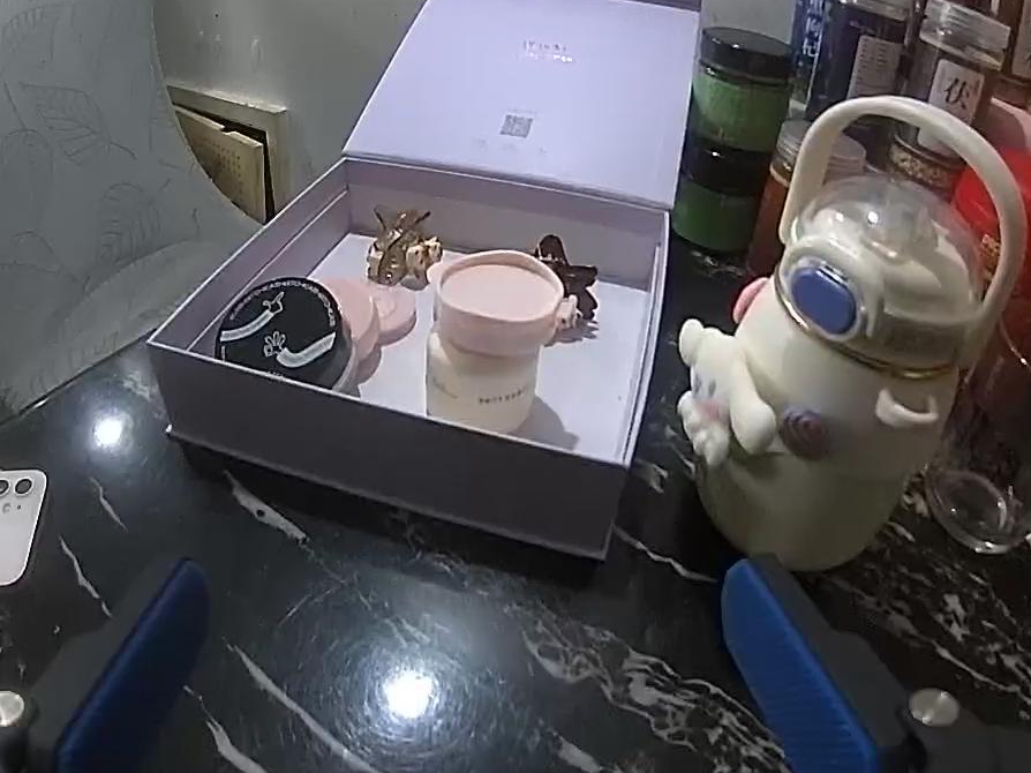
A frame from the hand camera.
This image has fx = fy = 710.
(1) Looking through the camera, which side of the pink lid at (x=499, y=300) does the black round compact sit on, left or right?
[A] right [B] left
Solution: B
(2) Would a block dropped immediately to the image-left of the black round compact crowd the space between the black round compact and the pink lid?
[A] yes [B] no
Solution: B
